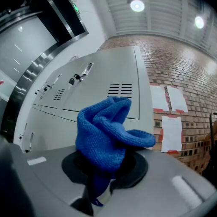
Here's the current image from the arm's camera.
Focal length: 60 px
How much farther than the cloth @ [106, 131] is the vented door @ [110, 85] from the camera (cm)? Leave out the unit.
13.3

How much farther than point [95, 113] is point [80, 85] from the camera (cm)? Leave out the unit.
16.3

How much farther than point [123, 118] is point [153, 68] from the camera (cm)? Leave out the unit.
63.5

How much farther than point [97, 129] is point [160, 138] from the camera (cm)? Leave out the unit.
35.2

Let me check the distance from the vented door @ [110, 85] to the cloth @ [106, 131]. In cm, please. Leave out the unit.
16.4

What is the Euclidean distance between point [160, 138] and point [95, 113] (cm)? Leave out the unit.
60.2

